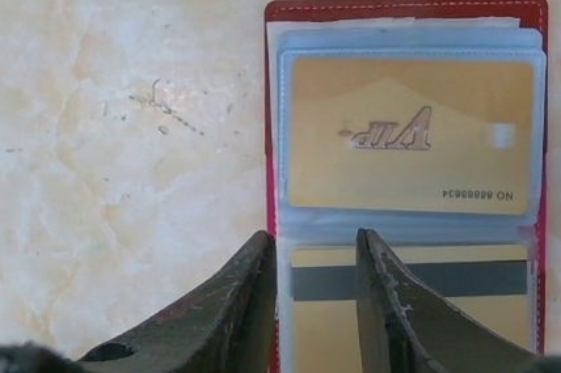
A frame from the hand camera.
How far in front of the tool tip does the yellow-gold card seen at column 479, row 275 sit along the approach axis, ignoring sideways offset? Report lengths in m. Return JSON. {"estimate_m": 0.021}
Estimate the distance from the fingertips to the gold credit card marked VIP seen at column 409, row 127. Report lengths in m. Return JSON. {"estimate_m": 0.071}
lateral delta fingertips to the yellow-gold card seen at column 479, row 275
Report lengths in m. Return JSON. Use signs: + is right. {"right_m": 0.058}
